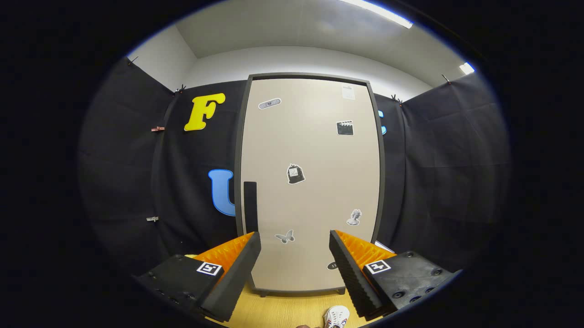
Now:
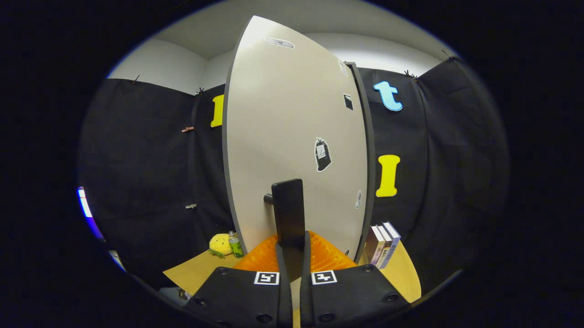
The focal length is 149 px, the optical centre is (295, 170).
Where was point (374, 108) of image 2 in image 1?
hidden
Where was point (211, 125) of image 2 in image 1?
[185, 128]
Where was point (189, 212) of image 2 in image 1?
[150, 225]
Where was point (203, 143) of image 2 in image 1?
[172, 148]
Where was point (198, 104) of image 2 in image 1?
[175, 102]
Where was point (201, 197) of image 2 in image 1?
[164, 209]
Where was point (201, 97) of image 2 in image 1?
[180, 95]
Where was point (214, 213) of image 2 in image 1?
[178, 229]
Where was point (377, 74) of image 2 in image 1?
hidden
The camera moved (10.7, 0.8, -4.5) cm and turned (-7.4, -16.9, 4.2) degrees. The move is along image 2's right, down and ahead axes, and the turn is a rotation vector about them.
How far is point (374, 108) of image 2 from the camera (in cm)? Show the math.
Same point in image 1: hidden, so can't triangulate
Depth by eye ~ 81.6 cm
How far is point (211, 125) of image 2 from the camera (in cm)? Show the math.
Same point in image 1: (185, 128)
Lens distortion: too large to triangulate
Depth by eye ~ 94.2 cm
